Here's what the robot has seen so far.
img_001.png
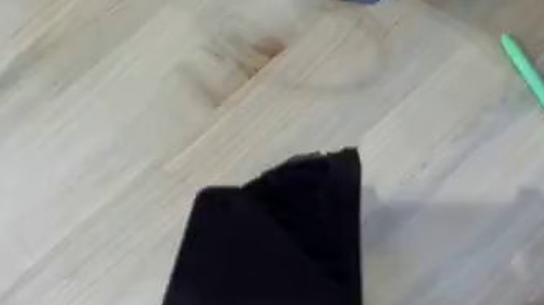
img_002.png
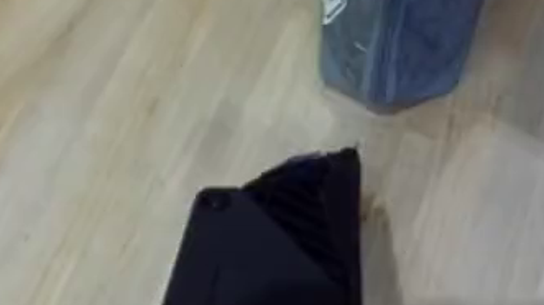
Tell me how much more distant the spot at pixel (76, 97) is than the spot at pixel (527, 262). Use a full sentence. The camera's distance to the spot at pixel (76, 97) is greater than its distance to the spot at pixel (527, 262) by 109 millimeters.
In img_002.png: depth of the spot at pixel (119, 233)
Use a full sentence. From the lens, the spot at pixel (119, 233) is about 348 millimeters away.
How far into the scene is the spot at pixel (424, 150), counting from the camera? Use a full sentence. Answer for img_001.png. The spot at pixel (424, 150) is at a depth of 433 millimeters.
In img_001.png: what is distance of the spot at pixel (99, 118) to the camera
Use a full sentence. The depth of the spot at pixel (99, 118) is 479 millimeters.
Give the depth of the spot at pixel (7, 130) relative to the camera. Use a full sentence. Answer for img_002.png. The spot at pixel (7, 130) appears at a camera distance of 393 millimeters.
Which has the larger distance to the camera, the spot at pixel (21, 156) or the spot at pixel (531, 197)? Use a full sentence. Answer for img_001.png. Of the spot at pixel (21, 156) and the spot at pixel (531, 197), the more remote from the camera is the spot at pixel (21, 156).
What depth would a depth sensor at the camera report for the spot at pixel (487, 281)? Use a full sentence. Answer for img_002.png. The depth at the spot at pixel (487, 281) is 281 millimeters.
